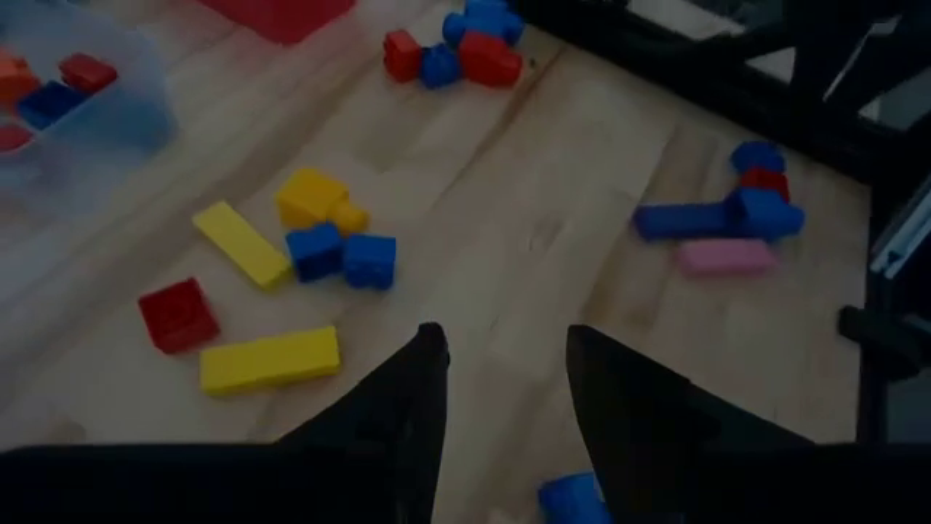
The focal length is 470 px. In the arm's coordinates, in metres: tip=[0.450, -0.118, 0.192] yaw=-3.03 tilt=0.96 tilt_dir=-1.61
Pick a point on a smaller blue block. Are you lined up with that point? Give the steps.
Smaller blue block: pixel (441, 70)
Spot straight below the gripper: (418, 485)
Error right in the image ≈ -0.003 m
Error up in the image ≈ 0.334 m
Image right, in the arm's axes = (cos(yaw), sin(yaw)) = (cos(-3.03), sin(-3.03)) = (-0.994, -0.111)
Image up, in the arm's axes = (-sin(yaw), cos(yaw)) = (0.111, -0.994)
Move = error right × image right + error up × image up = -0.003 × (-0.994, -0.111) + 0.334 × (0.111, -0.994) = (0.040, -0.332) m
Target = tip + move = (0.450, -0.118) + (0.040, -0.332) = (0.490, -0.450) m
Length of the move = √(0.040² + (-0.332)²) = 0.334 m
Lined up (within 0.02 m)? 0.334 ≥ 0.02, so no
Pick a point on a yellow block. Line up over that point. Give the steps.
Yellow block: pixel (296, 357)
Spot straight below the gripper: (418, 485)
Error right in the image ≈ -0.076 m
Error up in the image ≈ 0.063 m
Image right, in the arm's axes = (cos(yaw), sin(yaw)) = (cos(-3.03), sin(-3.03)) = (-0.994, -0.111)
Image up, in the arm's axes = (-sin(yaw), cos(yaw)) = (0.111, -0.994)
Move = error right × image right + error up × image up = -0.076 × (-0.994, -0.111) + 0.063 × (0.111, -0.994) = (0.083, -0.054) m
Target = tip + move = (0.450, -0.118) + (0.083, -0.054) = (0.533, -0.172) m
Length of the move = √(0.083² + (-0.054)²) = 0.099 m
Lined up to begin with (within 0.02 m)? 0.099 ≥ 0.02, so no
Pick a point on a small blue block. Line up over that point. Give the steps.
Small blue block: pixel (314, 245)
Spot straight below the gripper: (418, 485)
Error right in the image ≈ -0.076 m
Error up in the image ≈ 0.129 m
Image right, in the arm's axes = (cos(yaw), sin(yaw)) = (cos(-3.03), sin(-3.03)) = (-0.994, -0.111)
Image up, in the arm's axes = (-sin(yaw), cos(yaw)) = (0.111, -0.994)
Move = error right × image right + error up × image up = -0.076 × (-0.994, -0.111) + 0.129 × (0.111, -0.994) = (0.090, -0.120) m
Target = tip + move = (0.450, -0.118) + (0.090, -0.120) = (0.540, -0.238) m
Length of the move = √(0.090² + (-0.120)²) = 0.150 m
Lined up to begin with (within 0.02 m)? 0.150 ≥ 0.02, so no
